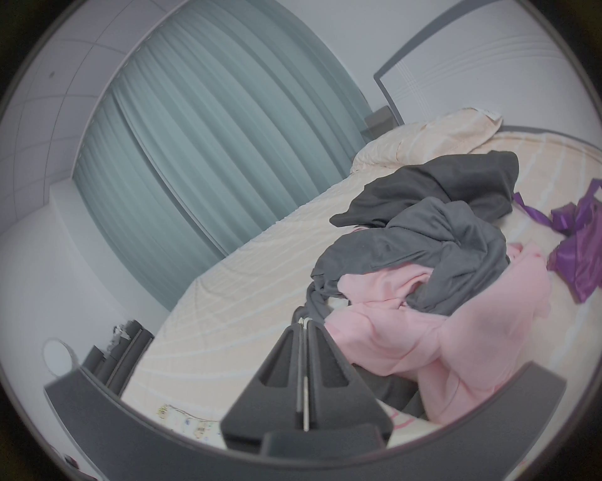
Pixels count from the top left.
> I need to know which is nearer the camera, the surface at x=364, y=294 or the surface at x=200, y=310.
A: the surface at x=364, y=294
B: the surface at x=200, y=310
A
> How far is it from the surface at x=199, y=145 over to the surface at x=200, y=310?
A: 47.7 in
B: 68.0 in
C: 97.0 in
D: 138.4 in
A
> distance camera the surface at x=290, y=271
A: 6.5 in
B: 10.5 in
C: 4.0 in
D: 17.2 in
D
